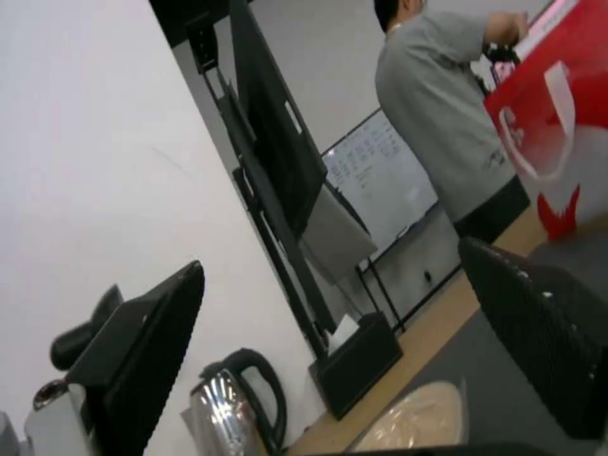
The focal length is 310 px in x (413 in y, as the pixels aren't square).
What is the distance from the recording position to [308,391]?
0.817 meters

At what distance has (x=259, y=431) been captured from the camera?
0.688m

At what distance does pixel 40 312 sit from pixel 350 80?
2992mm

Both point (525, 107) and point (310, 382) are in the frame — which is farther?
point (310, 382)

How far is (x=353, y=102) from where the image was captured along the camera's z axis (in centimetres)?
315.4

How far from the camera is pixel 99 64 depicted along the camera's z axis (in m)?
0.847

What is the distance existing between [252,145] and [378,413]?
70.2 centimetres

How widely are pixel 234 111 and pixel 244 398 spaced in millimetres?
679

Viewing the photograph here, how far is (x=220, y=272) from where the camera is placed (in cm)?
82.3

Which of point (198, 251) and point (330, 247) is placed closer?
point (198, 251)

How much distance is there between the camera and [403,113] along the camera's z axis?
1346 millimetres

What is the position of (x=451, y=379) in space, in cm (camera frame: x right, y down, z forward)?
(24.0, 18.3, 50.5)

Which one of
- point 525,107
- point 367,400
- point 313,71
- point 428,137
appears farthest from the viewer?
point 313,71

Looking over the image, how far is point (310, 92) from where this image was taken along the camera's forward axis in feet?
10.323

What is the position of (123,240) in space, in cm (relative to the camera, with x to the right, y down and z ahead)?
(-47.4, 1.9, 79.6)

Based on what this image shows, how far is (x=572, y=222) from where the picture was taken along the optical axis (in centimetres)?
63.0

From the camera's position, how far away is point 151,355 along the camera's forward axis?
0.277ft

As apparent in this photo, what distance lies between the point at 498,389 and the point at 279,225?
0.689m

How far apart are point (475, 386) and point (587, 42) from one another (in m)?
0.443

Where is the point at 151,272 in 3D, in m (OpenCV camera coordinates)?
(-0.399, 0.081, 0.796)

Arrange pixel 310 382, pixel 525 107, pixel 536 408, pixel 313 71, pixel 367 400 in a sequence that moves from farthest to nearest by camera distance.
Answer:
pixel 313 71, pixel 310 382, pixel 367 400, pixel 525 107, pixel 536 408

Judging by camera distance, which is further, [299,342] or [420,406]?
[299,342]

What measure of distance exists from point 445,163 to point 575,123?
2.533ft
